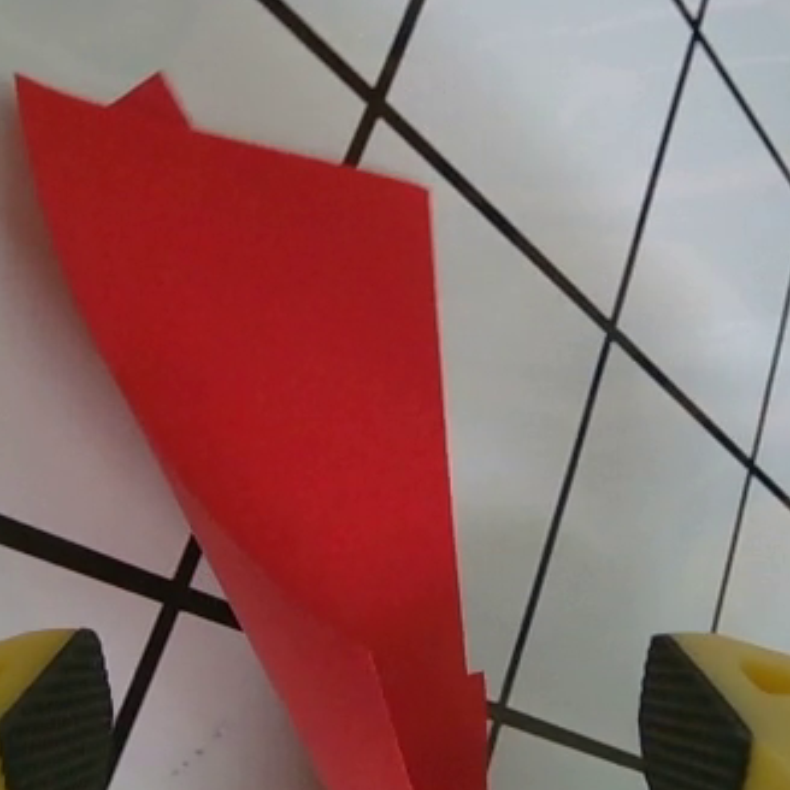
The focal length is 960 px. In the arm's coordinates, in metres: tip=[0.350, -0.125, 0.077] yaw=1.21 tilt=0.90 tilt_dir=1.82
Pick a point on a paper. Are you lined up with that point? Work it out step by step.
Paper: at (273, 372)
Spot straight below the gripper: (40, 558)
Error right in the image ~ 0.041 m
Error up in the image ~ 0.027 m
Image right, in the arm's axes = (cos(yaw), sin(yaw)) = (cos(1.21), sin(1.21)) = (0.353, 0.936)
Image up, in the arm's axes = (-sin(yaw), cos(yaw)) = (-0.936, 0.353)
Move = error right * image right + error up * image up = 0.041 * (0.353, 0.936) + 0.027 * (-0.936, 0.353) = (-0.011, 0.048) m
Goal = tip + move = (0.350, -0.125) + (-0.011, 0.048) = (0.339, -0.077) m
Distance to move = sqrt((-0.011)**2 + 0.048**2) = 0.049 m
Lined up (within 0.02 m)? 0.049 >= 0.02, so no
